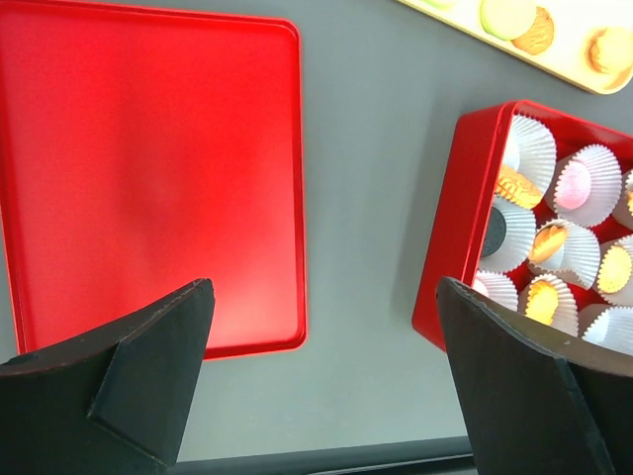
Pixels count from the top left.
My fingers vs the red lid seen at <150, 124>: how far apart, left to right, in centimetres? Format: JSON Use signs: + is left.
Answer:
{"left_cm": 12.3}
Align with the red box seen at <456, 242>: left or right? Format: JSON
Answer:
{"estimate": "right"}
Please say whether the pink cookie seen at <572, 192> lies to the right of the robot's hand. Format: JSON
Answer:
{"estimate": true}
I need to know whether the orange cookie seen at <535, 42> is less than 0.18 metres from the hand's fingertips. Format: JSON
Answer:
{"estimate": false}
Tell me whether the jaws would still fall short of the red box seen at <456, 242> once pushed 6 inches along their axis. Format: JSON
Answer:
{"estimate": false}
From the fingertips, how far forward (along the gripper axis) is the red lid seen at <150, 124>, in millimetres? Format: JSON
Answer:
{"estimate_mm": 152}
